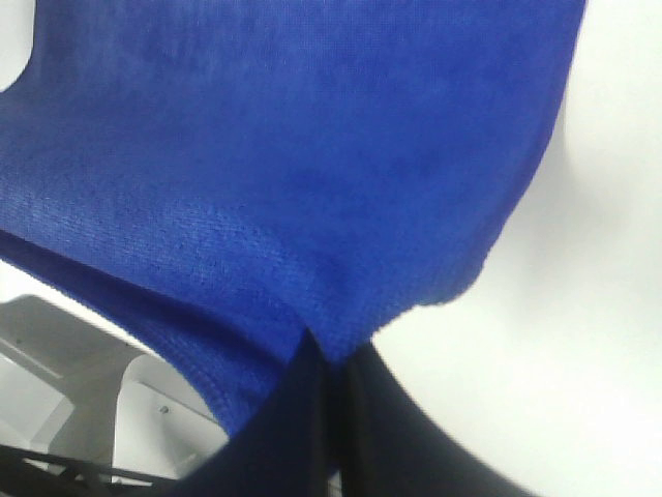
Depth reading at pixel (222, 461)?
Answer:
The depth is 3 inches.
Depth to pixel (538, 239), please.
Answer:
9 inches.
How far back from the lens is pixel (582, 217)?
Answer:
It's roughly 8 inches from the lens.
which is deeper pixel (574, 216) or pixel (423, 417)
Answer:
Pixel (574, 216), I'd say.
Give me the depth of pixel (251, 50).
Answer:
Pixel (251, 50) sits about 10 inches away.
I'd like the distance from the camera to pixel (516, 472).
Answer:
Maybe 9 inches.
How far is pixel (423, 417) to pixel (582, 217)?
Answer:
About 6 inches apart.
